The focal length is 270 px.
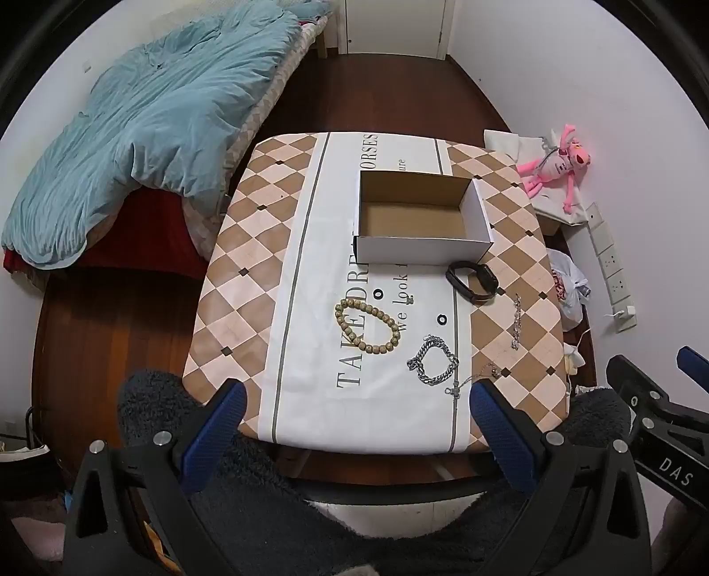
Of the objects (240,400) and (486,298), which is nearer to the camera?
(240,400)

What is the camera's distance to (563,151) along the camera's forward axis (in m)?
0.642

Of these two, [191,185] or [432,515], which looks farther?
[191,185]

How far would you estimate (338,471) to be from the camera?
65.2 cm

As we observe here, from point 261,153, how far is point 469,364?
54.1 cm

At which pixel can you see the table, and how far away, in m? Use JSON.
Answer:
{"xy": [248, 248], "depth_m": 0.397}

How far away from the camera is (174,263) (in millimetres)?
598

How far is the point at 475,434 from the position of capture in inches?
11.76

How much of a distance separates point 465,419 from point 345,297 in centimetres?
22.9

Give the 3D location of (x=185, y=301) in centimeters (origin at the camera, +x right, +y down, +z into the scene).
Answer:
(-60.8, 0.1, 83.6)

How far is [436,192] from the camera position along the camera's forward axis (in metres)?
0.393

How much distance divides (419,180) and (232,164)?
0.430m

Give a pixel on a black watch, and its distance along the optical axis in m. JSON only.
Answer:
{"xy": [472, 277], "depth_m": 0.377}

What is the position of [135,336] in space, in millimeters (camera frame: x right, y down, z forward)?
(-849, 134, 784)

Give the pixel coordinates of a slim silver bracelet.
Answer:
[516,321]

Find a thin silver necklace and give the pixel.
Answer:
(477, 376)

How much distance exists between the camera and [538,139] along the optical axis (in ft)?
2.633

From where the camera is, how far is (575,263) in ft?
2.547

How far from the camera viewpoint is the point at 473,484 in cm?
30.9

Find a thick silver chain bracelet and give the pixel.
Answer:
(434, 361)

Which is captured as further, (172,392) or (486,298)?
(486,298)

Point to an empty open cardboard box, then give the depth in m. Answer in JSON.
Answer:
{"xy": [421, 221], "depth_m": 0.409}

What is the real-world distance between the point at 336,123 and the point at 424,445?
4.676 ft
